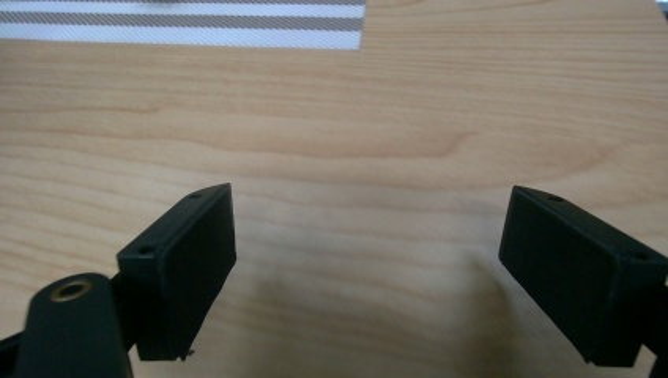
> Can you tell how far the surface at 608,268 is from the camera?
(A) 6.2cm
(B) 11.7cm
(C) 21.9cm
(A) 6.2cm
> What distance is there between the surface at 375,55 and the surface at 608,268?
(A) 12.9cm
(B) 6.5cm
(A) 12.9cm
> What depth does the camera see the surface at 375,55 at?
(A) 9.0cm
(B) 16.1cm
(B) 16.1cm
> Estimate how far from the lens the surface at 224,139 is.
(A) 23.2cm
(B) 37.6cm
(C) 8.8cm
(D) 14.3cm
(D) 14.3cm
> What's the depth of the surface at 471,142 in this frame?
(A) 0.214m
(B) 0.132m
(B) 0.132m
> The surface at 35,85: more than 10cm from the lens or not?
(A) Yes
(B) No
(A) Yes
